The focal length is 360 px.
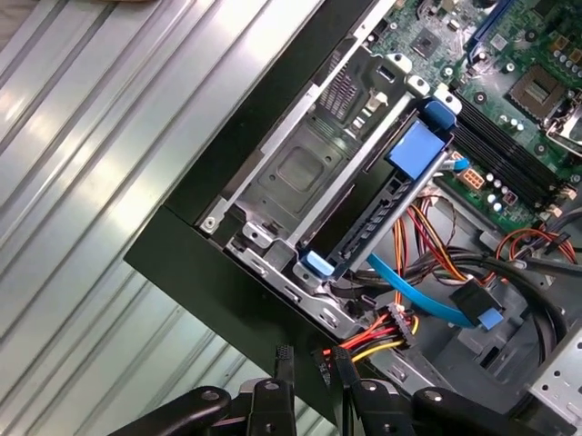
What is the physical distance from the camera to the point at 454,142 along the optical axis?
334 mm

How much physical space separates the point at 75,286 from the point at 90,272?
21 mm

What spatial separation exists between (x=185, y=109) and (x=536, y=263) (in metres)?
0.355

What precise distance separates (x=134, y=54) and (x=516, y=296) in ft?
1.375

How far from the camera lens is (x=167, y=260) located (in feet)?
0.605

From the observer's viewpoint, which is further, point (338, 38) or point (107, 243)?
point (107, 243)

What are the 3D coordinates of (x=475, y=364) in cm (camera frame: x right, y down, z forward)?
(15.4, 11.9, 29.8)

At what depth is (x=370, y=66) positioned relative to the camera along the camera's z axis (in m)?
0.211

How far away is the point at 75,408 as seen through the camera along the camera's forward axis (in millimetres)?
365

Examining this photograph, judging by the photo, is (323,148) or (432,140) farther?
(323,148)

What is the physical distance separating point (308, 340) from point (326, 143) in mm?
218

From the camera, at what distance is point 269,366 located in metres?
0.187

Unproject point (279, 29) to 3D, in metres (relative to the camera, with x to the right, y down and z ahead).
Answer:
(-0.011, -0.192, 0.355)

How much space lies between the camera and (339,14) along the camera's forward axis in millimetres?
181

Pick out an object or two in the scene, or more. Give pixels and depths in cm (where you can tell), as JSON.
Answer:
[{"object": "blue data cable", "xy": [421, 300]}, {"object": "disk", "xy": [375, 221], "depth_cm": 20.6}]

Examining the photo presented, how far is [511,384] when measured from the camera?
0.829 feet

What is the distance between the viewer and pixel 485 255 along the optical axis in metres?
0.300
